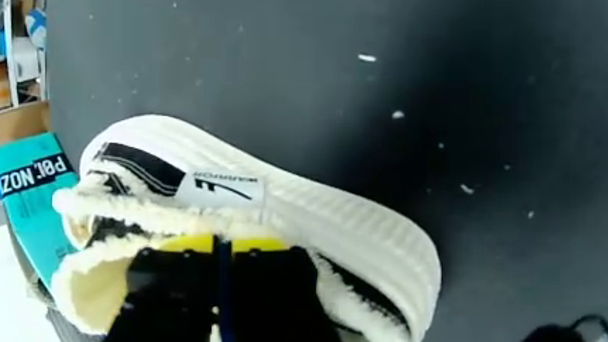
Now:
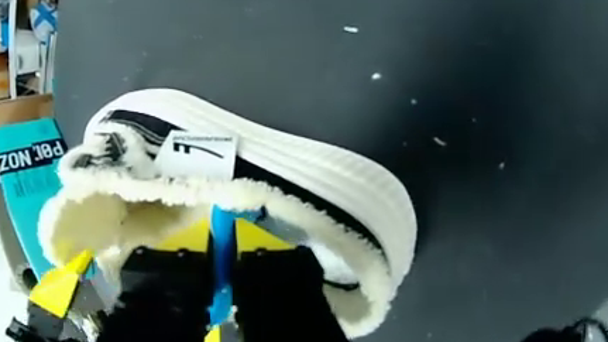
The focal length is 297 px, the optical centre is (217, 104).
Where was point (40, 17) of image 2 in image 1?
[35, 23]
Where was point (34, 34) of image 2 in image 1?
[31, 41]
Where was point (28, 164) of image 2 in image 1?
[31, 183]
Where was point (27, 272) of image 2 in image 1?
[40, 281]
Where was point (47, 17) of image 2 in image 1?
[42, 23]
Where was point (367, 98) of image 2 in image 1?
[387, 138]
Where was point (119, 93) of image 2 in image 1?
[113, 120]
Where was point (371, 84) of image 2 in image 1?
[391, 122]
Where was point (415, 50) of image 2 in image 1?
[444, 85]
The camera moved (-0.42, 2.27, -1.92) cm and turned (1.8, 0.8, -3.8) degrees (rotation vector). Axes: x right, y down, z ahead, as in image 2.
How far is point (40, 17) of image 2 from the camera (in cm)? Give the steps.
Match in image 1: (35, 23)
Lens distortion: too large to triangulate
Depth by eye ≈ 197.8 cm
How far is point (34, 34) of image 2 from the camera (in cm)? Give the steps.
Match in image 1: (31, 41)
Lens distortion: too large to triangulate
Depth by eye ≈ 210.0 cm
